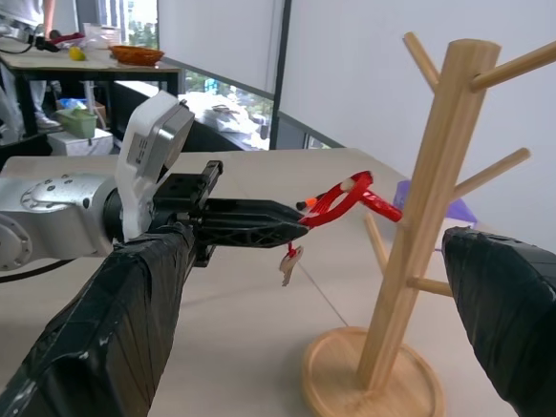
Operator: Looking at this photo, what's the depth of pixel x=468, y=107? Report lengths in inches.
Robot: 8.2 inches
Operator: Estimate depth: pixel x=90, y=177. Report lengths in inches.
Robot: 10.7 inches
Operator: quick check: pixel x=282, y=74 or pixel x=318, y=406 closer to cam?
Robot: Pixel x=318, y=406
Operator: Is pixel x=405, y=262 or is pixel x=317, y=298 the farther one from the camera?
Robot: Pixel x=317, y=298
Operator: How far away does pixel x=517, y=316 sit from the point where this was shot? Report lengths in inches.
Robot: 2.8 inches
Operator: What is the distance between pixel x=468, y=107 and pixel x=90, y=177, measured point to point? Report lengths in inches.
Robot: 10.0 inches
